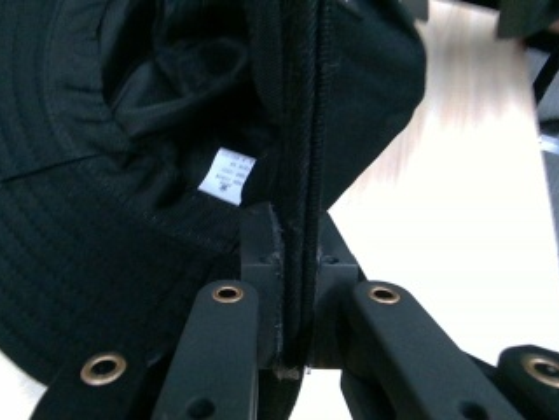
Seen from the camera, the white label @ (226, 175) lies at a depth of 0.186 metres.
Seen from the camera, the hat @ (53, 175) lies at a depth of 0.167 metres.
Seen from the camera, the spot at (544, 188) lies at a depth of 0.218 metres.
